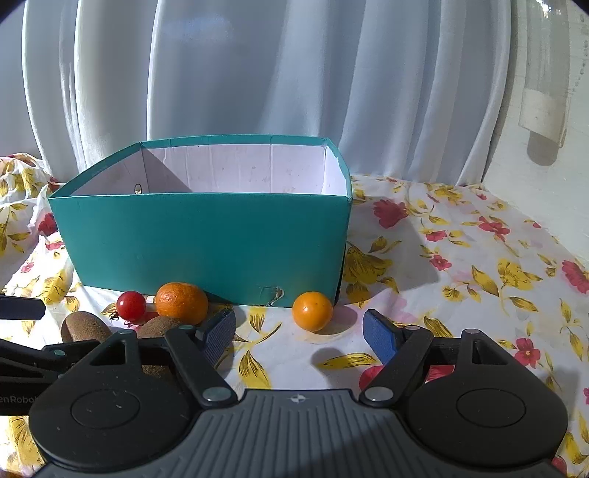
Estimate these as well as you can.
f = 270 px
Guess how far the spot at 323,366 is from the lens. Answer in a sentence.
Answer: From the viewpoint of this photo, the spot at 323,366 is 192 millimeters away.
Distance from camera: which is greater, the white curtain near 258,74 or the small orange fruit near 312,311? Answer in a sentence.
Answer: Measured from the camera, the farther of the white curtain near 258,74 and the small orange fruit near 312,311 is the white curtain.
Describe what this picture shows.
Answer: An open teal box stands on a floral cloth with small round orange and red items and some brown oval ones in front of it, while a black gripper reaches in from the bottom and a pale curtain hangs behind.
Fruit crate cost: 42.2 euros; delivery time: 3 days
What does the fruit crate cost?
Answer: The fruit crate costs 42.2 euros.
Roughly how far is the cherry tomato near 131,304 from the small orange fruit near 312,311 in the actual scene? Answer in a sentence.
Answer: The 3D distance between the cherry tomato near 131,304 and the small orange fruit near 312,311 comes to 156 millimeters.
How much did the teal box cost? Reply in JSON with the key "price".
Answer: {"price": "can't tell from the photo"}
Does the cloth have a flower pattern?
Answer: Yes, it does.
